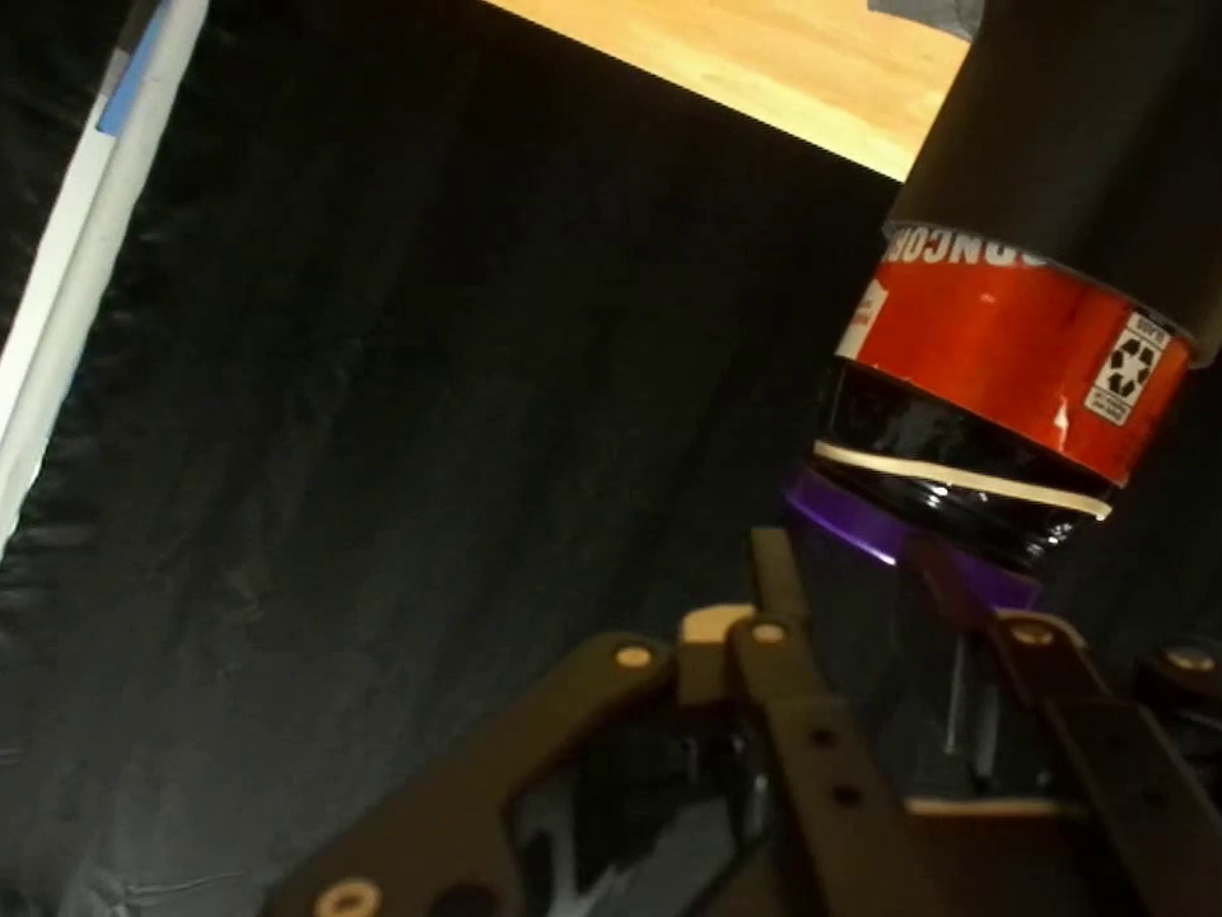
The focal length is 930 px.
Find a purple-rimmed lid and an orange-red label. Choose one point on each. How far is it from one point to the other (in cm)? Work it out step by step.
Purple-rimmed lid: at (864, 526), depth ≈ 19.9 cm
Orange-red label: at (978, 322), depth ≈ 18.8 cm
Offset across the image ≈ 4.6 cm
Depth offset = 19.9 − 18.8 = 1.1 cm
Total distance = √(offset across the image² + depth offset²) = √(4.6² + 1.1²) = 4.7 cm
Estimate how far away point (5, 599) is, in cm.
83.2
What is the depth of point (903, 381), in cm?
19.4
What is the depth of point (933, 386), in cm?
19.0
